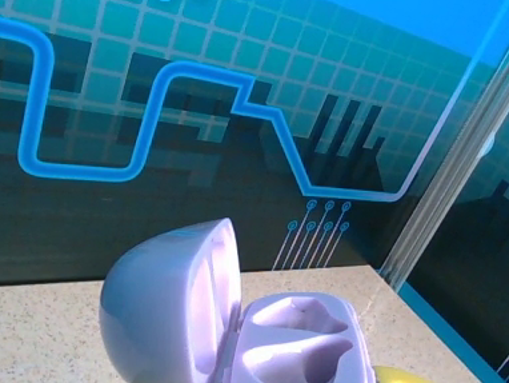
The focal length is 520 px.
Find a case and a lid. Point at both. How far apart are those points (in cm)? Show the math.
Case: at (285, 367), depth ≈ 7.3 cm
Lid: at (169, 294), depth ≈ 6.6 cm
Gap across the image ≈ 1.9 cm
Depth gap = 7.3 − 6.6 = 0.7 cm
Straight-line distance = √(gap across the image² + depth gap²) = √(1.9² + 0.7²) = 2.0 cm
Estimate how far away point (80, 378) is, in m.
0.518
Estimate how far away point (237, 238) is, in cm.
74.5
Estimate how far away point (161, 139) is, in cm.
59.1
